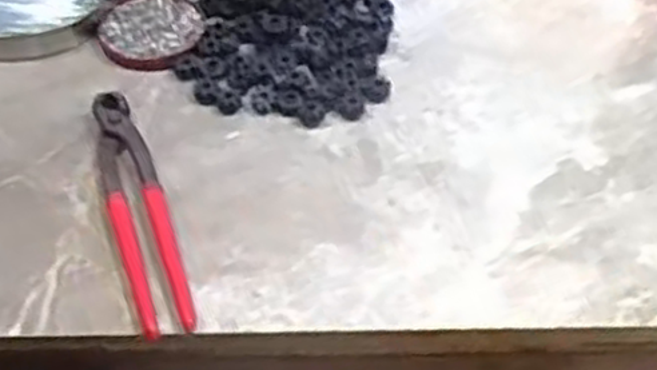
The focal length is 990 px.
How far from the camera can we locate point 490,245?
2.066 ft

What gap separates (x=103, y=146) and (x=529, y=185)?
0.289 metres

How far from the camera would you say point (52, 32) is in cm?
72.5

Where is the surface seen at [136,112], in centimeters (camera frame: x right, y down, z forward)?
(-13.7, -5.1, 69.6)

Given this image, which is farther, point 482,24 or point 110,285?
point 482,24

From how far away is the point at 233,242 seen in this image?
0.618m

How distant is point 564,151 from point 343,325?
21.8 centimetres

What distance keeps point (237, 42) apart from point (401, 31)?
13.1 centimetres

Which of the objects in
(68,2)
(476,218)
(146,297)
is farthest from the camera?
(68,2)

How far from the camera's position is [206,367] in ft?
1.973

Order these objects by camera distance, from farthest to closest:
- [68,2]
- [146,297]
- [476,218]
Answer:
1. [68,2]
2. [476,218]
3. [146,297]

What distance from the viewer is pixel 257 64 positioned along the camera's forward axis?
28.41 inches

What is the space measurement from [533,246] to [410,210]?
0.081 metres

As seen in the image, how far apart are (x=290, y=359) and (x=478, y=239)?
0.469ft

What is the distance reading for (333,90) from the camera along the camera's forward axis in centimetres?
71.0

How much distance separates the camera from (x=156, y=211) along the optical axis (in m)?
0.622

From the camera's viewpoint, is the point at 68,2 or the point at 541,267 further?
the point at 68,2

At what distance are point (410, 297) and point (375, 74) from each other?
196 millimetres

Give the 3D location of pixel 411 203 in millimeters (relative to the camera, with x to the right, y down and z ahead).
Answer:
(55, 12, 652)

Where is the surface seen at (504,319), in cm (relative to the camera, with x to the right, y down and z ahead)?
(10.4, 8.0, 59.2)

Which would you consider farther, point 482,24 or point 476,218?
point 482,24

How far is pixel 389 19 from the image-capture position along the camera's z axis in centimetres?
76.4

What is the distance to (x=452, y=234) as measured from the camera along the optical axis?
2.085 ft
